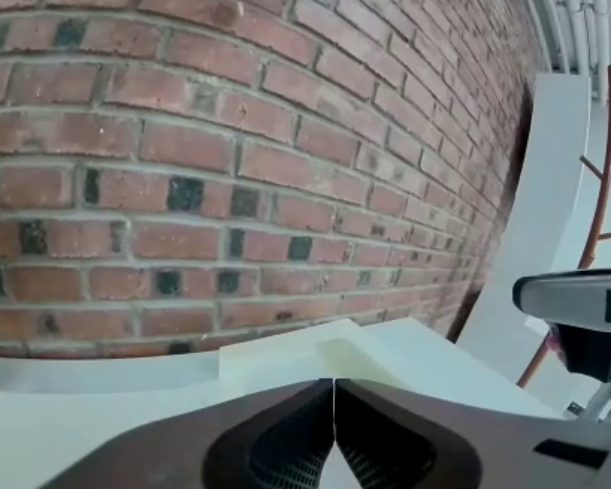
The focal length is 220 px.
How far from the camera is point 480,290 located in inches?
41.22

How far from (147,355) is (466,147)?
2.858ft

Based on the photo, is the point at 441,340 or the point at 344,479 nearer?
the point at 344,479

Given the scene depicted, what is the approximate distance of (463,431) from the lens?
3.9cm

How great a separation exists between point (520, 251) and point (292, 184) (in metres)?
0.988

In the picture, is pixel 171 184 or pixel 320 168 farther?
pixel 320 168

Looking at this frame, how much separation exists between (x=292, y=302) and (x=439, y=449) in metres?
0.367

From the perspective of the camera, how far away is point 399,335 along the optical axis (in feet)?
1.583

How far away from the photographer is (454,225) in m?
0.627

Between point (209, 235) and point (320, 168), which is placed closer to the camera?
point (209, 235)

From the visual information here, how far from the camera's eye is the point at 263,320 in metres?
0.374

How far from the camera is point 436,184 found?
1.692 feet

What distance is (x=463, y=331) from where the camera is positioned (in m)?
0.877

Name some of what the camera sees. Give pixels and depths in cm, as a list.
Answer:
- cream folder [295, 355]: 31.1 cm

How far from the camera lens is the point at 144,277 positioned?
26.1 cm

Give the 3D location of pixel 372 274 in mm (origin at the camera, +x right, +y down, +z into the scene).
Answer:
(150, 66, 485)

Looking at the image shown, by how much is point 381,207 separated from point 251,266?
0.277 m

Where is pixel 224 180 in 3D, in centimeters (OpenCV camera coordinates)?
(-10.4, -8.3, 28.3)
